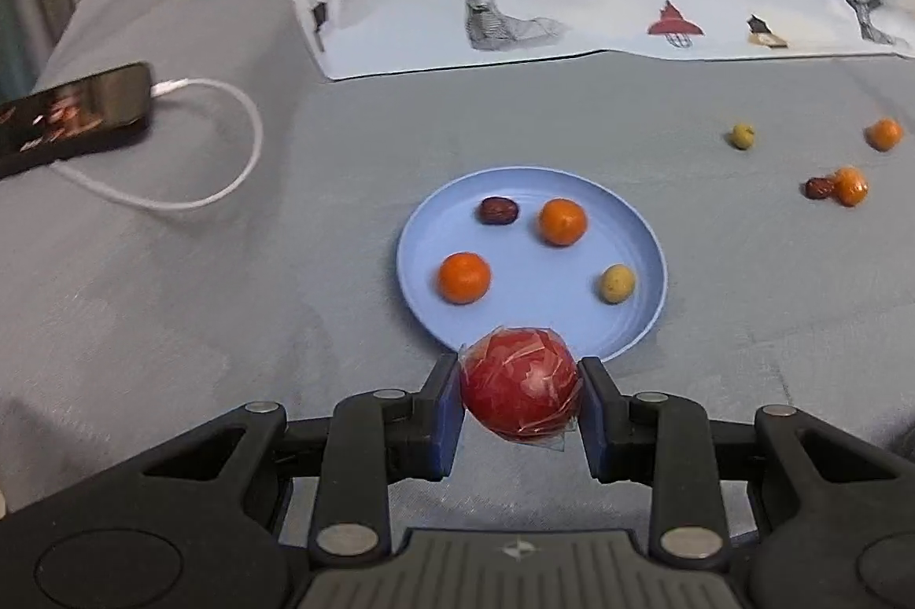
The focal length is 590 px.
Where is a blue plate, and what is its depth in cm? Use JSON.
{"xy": [415, 254], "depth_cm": 43.9}
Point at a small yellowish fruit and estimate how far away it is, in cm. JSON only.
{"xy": [616, 284], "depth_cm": 42.8}
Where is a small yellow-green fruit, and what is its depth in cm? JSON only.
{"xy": [742, 134], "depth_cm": 57.8}
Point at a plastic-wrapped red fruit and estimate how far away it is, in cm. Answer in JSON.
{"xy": [522, 394], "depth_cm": 13.4}
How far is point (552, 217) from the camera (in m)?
0.459
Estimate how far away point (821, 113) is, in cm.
64.5
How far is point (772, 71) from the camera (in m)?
0.697
